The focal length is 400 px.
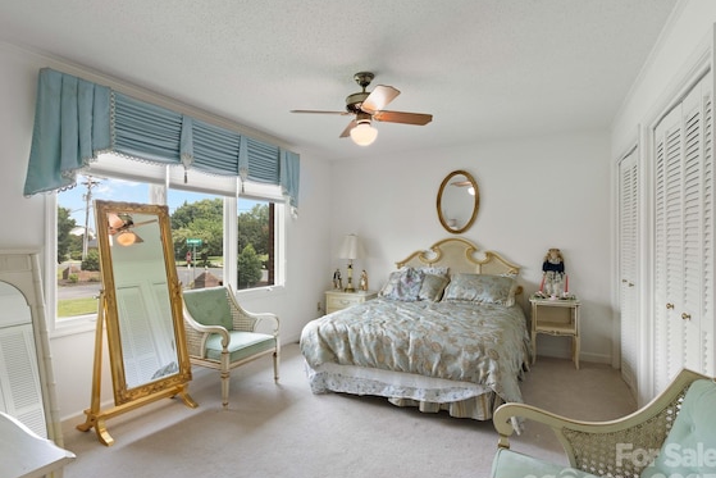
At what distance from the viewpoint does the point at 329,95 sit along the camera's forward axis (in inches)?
128

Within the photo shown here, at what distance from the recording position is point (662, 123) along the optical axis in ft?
8.53

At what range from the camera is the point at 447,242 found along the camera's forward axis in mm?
5060

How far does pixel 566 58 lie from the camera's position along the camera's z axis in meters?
2.68

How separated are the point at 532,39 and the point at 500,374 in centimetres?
211

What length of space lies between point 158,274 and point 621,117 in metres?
4.28

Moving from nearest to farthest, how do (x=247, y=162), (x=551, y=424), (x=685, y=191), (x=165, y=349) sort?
1. (x=551, y=424)
2. (x=685, y=191)
3. (x=165, y=349)
4. (x=247, y=162)

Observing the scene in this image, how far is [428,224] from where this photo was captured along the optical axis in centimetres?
523

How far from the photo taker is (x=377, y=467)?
2278 mm

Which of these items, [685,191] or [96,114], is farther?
[96,114]

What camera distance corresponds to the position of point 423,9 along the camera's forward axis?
208cm

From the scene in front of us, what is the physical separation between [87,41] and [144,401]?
2378 millimetres

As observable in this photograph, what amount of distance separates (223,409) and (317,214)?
9.89 ft

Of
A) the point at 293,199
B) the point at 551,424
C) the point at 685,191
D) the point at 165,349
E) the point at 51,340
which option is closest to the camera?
the point at 551,424

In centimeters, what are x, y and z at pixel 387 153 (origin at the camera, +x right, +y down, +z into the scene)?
(39, -116, 543)

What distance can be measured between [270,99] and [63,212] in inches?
69.7

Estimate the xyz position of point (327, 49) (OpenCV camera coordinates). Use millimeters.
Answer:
(-194, -1166, 2468)

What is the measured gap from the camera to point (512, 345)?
3133 millimetres

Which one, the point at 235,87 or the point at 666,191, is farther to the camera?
the point at 235,87

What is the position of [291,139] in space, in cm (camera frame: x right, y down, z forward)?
(-78, -115, 460)

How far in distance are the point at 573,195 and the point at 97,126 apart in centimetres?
457

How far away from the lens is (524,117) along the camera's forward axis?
155 inches

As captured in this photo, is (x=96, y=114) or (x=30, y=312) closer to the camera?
(x=30, y=312)
